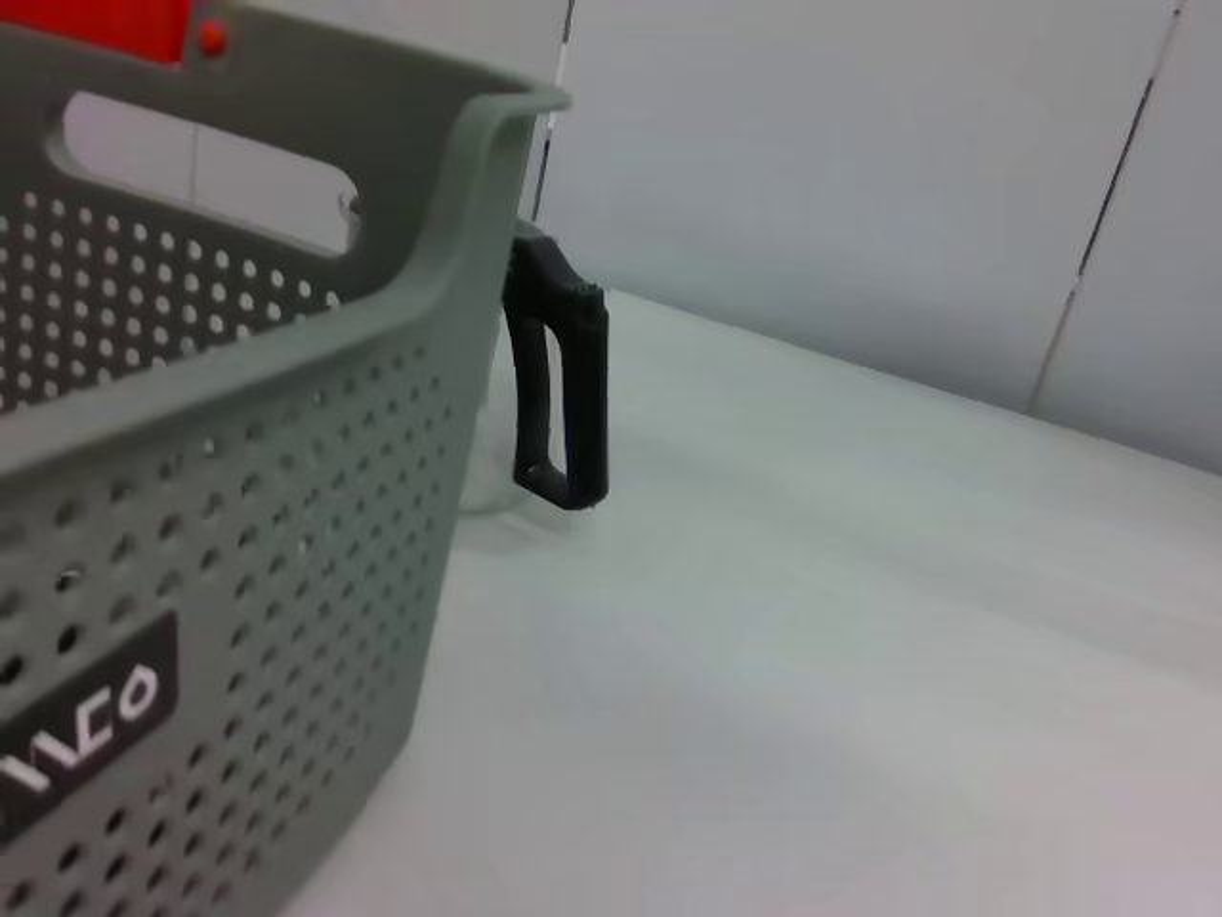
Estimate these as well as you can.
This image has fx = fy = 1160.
the black handle located at (545, 291) distance from viewpoint - 17.7 inches
length estimate for the black handle located at (545, 291) - 4.1 inches
